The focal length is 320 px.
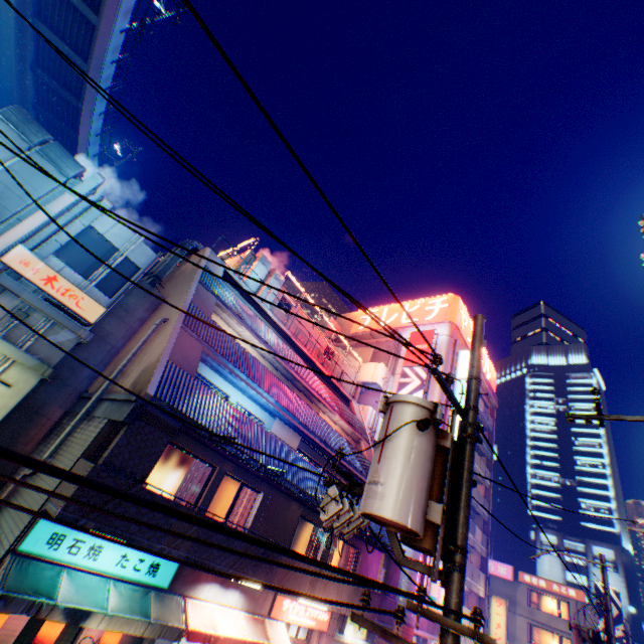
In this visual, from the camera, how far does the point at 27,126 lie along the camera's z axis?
978 centimetres

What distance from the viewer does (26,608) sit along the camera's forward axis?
23.0 ft

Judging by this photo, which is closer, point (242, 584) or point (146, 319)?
point (242, 584)

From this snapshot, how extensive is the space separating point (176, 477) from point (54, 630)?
4.20 m

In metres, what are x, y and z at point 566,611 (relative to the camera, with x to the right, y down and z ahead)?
(25.17, 29.84, 33.22)

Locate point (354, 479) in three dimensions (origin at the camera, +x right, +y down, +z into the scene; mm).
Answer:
(529, 2547, 5207)

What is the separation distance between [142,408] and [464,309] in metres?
34.6

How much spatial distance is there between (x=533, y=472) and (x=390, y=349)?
5418 centimetres

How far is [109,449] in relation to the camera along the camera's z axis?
8.50 meters

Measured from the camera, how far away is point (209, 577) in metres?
10.9

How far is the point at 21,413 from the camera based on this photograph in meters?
11.1

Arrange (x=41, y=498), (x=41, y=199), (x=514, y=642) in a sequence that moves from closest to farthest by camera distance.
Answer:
(x=41, y=498) < (x=41, y=199) < (x=514, y=642)

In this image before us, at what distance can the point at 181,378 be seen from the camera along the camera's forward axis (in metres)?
10.8

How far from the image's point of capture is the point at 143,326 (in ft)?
47.1

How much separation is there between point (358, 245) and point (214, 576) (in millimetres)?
12812

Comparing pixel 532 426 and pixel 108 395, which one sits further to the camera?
pixel 532 426

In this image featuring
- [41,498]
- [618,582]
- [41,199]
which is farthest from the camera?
[618,582]

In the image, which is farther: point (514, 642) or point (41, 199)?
point (514, 642)

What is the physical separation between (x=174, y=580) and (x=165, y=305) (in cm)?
1027

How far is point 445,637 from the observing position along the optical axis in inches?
135

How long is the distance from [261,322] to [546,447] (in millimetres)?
74349

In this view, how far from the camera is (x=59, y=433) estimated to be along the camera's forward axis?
1100 cm

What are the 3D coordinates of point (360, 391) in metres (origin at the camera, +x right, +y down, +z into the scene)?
(4.00, 7.22, 33.25)
